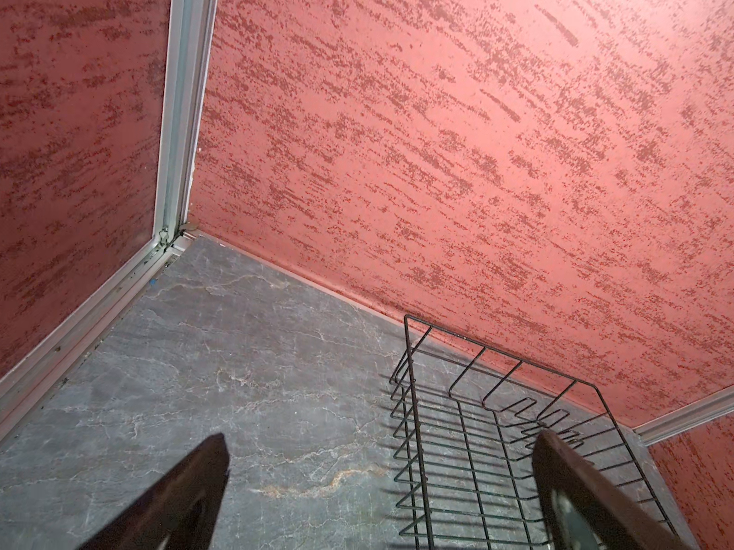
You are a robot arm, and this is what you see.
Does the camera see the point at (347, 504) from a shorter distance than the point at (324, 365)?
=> Yes
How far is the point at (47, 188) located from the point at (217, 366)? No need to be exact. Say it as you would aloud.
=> Twenty-four centimetres
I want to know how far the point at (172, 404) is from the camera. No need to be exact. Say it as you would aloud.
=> Thirty-six centimetres
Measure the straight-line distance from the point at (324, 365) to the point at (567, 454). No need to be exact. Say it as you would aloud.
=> Forty-two centimetres
